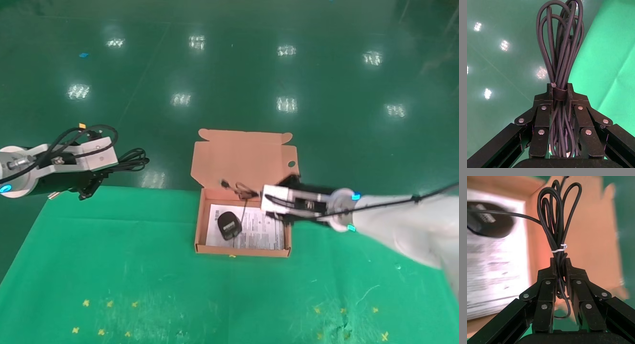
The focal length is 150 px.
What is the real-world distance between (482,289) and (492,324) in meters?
0.191

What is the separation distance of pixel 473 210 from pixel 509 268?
113 mm

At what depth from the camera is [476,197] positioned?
0.869 feet

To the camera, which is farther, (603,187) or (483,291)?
(603,187)

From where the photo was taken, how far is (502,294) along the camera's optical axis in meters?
0.270

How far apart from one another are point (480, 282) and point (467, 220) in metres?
0.101

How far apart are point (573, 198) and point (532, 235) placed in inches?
4.87

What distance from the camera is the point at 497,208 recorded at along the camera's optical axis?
0.285 meters

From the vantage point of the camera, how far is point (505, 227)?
0.286 metres

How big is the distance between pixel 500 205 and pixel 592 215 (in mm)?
213

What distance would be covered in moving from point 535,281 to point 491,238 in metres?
0.121

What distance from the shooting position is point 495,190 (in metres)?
0.287

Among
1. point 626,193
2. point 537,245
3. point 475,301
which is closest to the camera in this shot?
point 475,301

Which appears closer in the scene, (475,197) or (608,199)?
(475,197)

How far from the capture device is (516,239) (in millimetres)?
303

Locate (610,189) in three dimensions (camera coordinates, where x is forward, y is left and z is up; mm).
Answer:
(424, -164, 197)

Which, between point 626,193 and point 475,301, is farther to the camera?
point 626,193

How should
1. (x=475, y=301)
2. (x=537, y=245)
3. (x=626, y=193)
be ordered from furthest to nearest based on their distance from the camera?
(x=626, y=193)
(x=537, y=245)
(x=475, y=301)

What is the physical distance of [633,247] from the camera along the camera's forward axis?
488 mm

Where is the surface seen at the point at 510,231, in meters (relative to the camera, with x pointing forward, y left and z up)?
(0.297, 0.078, 0.055)

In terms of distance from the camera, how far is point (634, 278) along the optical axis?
479 millimetres

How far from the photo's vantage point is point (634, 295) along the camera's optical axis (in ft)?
1.566

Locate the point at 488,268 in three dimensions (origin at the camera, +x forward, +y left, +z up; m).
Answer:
(0.261, 0.107, -0.015)
